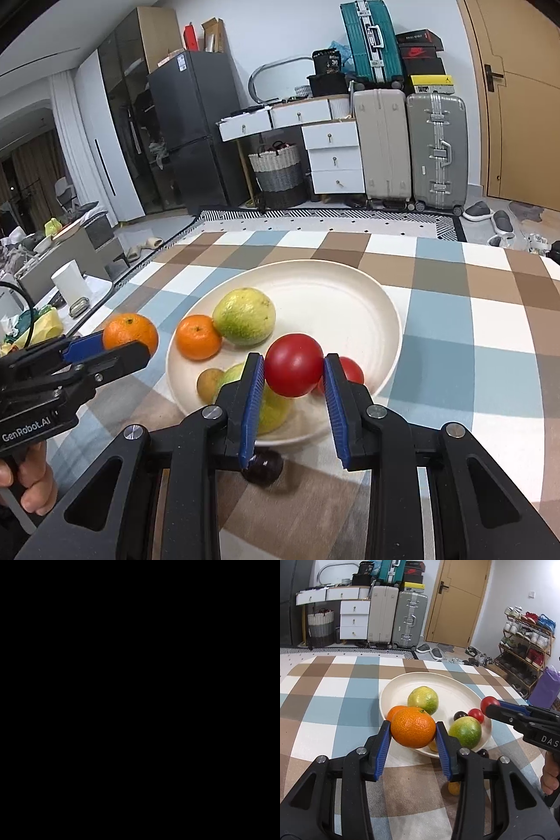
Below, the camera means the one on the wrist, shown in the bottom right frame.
From where the picture was taken, the round orange mandarin at (x=413, y=727) is about 4 inches away.
From the cream round plate at (x=453, y=691) to the checkered tablecloth at (x=327, y=705) it is 10 inches.
From the viewpoint of this photo, the cream round plate at (x=453, y=691) is 12 inches away.
